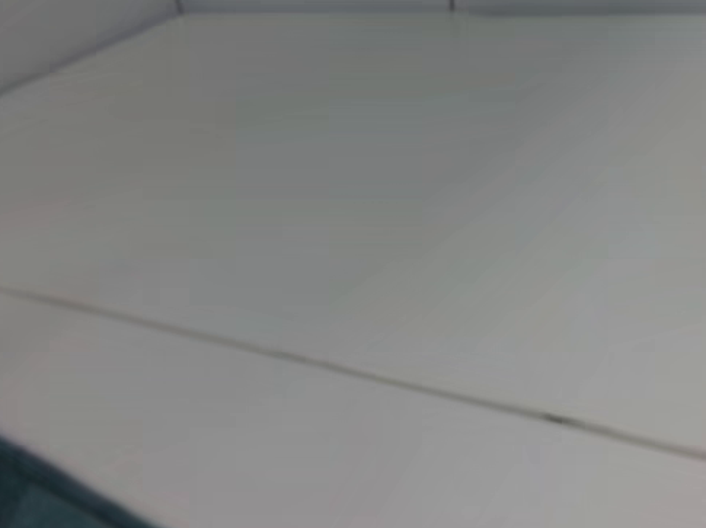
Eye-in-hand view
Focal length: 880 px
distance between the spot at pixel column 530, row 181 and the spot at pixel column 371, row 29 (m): 0.439
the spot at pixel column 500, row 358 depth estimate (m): 0.405
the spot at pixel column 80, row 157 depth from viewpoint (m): 0.742
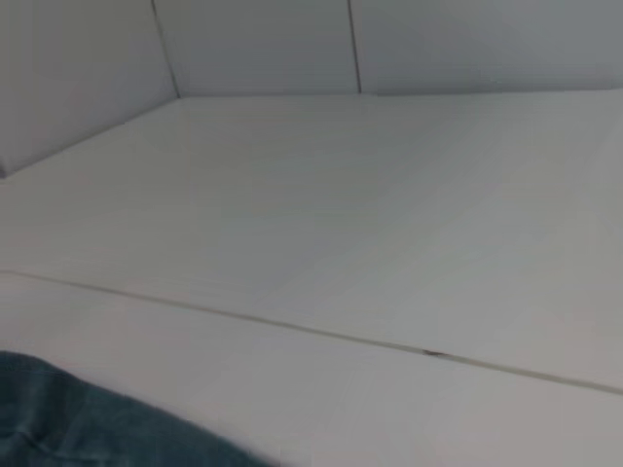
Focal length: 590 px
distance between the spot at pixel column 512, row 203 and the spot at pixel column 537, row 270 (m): 0.119
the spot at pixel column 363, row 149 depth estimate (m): 0.745
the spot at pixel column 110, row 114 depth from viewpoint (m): 1.004
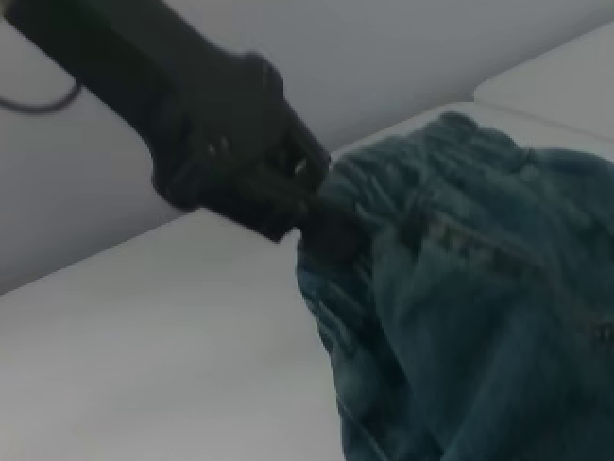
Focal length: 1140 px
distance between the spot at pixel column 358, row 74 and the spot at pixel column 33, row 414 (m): 0.369
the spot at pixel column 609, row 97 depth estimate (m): 0.765
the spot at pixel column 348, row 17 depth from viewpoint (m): 0.825
